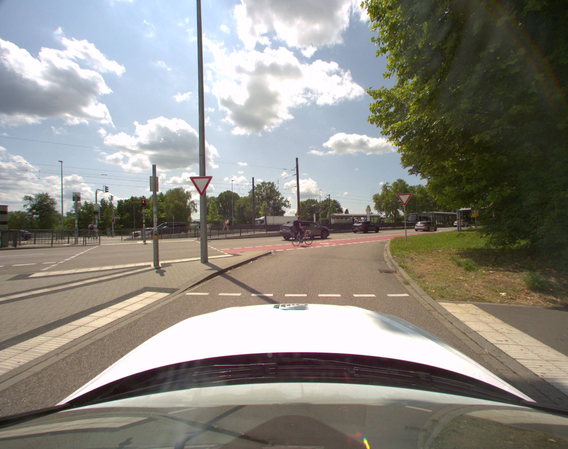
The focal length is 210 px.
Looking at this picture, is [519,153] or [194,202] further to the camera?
[194,202]

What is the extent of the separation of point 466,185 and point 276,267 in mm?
6608

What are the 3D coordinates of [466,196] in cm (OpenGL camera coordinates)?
(630, 93, -749)

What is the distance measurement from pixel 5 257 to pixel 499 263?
1905 cm

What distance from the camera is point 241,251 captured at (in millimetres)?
11271

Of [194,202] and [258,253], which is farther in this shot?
[194,202]

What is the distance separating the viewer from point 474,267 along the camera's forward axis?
572 centimetres

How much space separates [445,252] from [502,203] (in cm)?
250

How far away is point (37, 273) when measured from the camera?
21.4 feet

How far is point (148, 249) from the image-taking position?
40.1 ft

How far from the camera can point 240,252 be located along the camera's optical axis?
10.7 m

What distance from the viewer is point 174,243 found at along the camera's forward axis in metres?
15.6

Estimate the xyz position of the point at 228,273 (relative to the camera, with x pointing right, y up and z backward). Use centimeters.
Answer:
(-181, -152, -650)

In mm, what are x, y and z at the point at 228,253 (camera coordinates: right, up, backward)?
(-2899, -1481, -10351)

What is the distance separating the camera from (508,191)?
6.47 metres

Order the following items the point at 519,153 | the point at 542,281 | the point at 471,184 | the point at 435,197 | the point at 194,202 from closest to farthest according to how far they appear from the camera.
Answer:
the point at 542,281 → the point at 519,153 → the point at 471,184 → the point at 435,197 → the point at 194,202

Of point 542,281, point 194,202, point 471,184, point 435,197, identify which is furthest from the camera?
point 194,202

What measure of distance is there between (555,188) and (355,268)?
5340 mm

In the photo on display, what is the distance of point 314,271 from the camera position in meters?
6.70

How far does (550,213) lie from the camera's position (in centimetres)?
503

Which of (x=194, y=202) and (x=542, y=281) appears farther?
(x=194, y=202)

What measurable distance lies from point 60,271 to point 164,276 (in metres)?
4.07

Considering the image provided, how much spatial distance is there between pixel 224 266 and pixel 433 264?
6.99 meters
